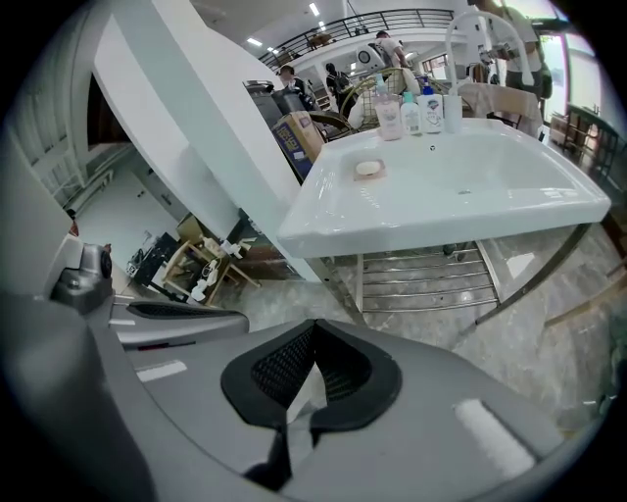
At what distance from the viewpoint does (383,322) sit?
2.544 ft

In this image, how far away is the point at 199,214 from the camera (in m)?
1.146

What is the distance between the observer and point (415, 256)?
2.971 feet

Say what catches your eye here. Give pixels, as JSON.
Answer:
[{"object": "white counter", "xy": [442, 195]}]

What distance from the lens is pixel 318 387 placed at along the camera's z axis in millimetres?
666

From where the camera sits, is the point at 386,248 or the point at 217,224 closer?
the point at 386,248

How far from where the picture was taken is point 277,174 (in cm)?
61.0

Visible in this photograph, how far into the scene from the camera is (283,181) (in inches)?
25.46

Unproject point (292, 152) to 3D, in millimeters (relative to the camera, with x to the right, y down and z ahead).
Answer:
(-152, -633, 865)

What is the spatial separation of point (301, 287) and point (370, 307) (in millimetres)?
556

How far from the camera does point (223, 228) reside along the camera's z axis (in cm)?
135.6

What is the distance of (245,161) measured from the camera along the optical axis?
479mm

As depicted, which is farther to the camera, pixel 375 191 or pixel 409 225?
pixel 375 191

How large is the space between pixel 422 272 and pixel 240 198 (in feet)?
3.715

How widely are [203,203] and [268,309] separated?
3.701ft

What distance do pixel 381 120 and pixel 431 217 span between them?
39.6 cm

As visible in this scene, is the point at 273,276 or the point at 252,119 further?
the point at 273,276

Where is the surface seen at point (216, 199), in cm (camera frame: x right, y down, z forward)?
(-96.0, -47.9, 123.6)
